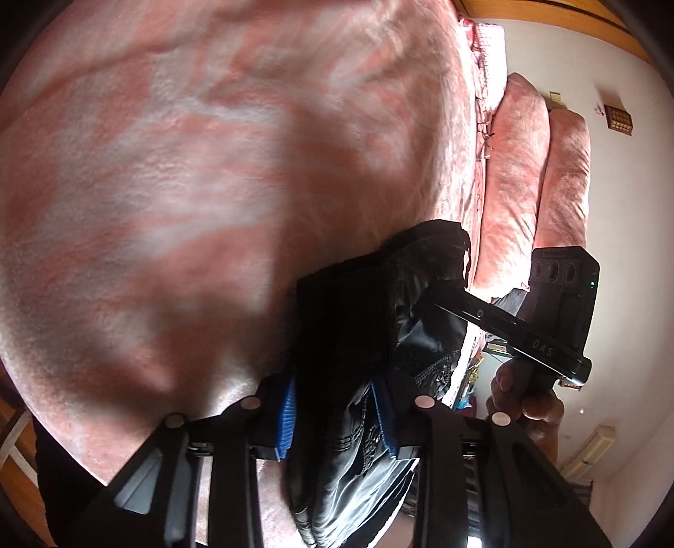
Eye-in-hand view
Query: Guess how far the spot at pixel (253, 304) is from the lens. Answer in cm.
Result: Depth: 8.5cm.
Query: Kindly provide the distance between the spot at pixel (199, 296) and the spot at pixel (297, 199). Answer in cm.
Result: The distance is about 4.9cm.
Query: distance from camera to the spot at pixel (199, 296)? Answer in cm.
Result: Around 6.7cm.
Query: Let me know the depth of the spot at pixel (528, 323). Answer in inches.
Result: The spot at pixel (528, 323) sits about 5.5in away.
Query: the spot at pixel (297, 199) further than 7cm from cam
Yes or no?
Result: yes
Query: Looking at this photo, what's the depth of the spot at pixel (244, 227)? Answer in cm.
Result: Its depth is about 7.6cm.
